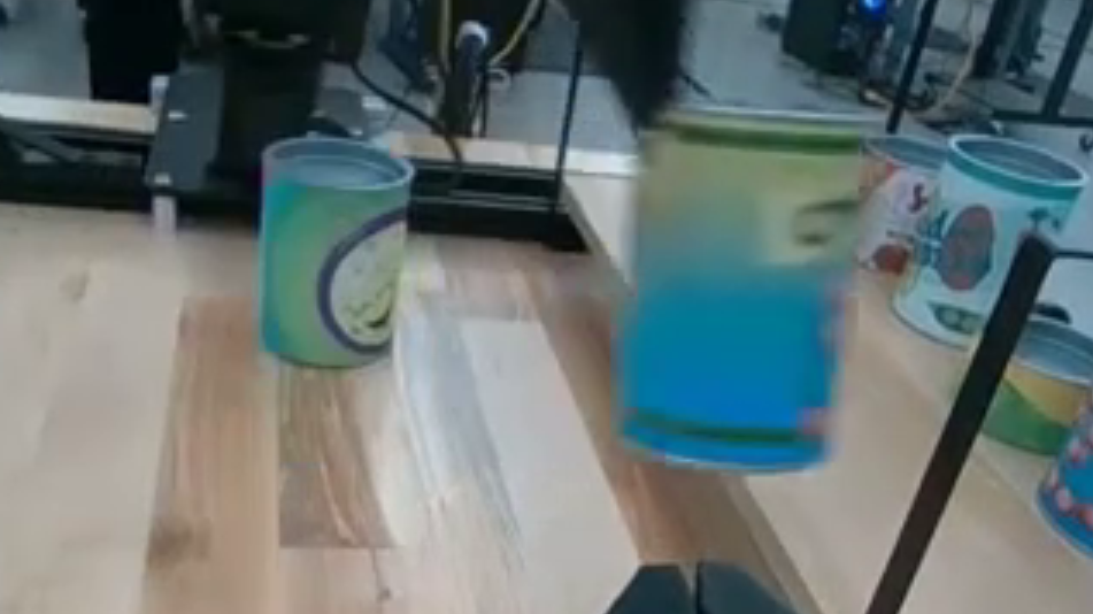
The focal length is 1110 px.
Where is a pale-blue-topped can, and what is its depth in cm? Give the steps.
Pixel: (336, 181)
Opposite edges: (327, 367), (339, 140)
Apparent size = √((339 − 327)² + (367 − 140)²) = 227 px
Physical size ≈ 10.4 cm
Distance = focal length × physical size ÷ apparent size = 1110 × 10.4 ÷ 227 = 50.9 cm
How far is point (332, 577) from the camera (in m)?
0.385
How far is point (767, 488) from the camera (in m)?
0.403
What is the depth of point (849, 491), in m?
0.408
